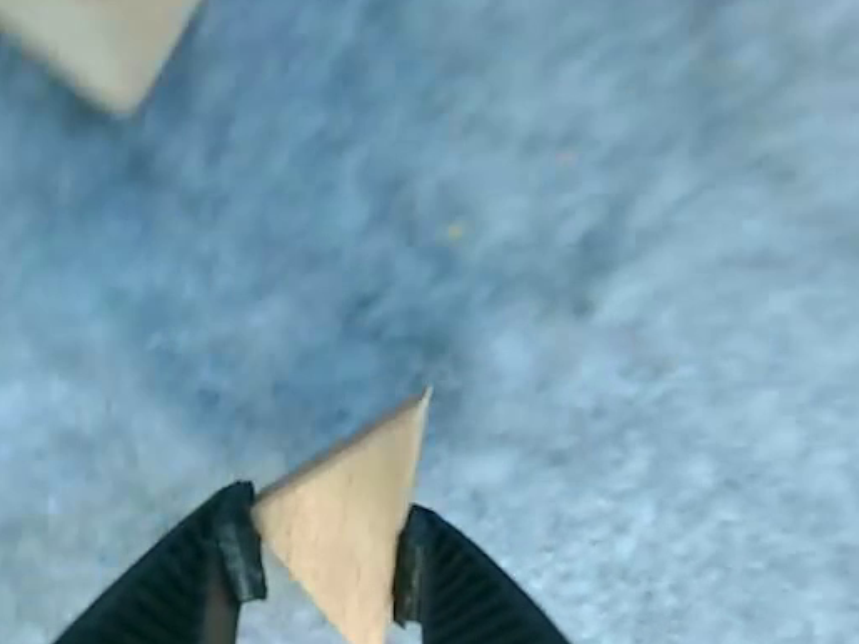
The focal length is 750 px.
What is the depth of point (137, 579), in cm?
10.0
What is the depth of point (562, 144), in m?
0.106
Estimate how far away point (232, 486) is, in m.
0.127
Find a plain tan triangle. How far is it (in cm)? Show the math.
Pixel: (332, 518)
Edge pixels: (256, 504), (399, 529)
Size in the image = sqrt((399 - 256)**2 + (529 - 504)**2) = 145 px
Actual size ~ 2.3 cm
Distance from the camera = focal length * actual size / size in the image = 750 * 2.3 / 145 = 11.9 cm
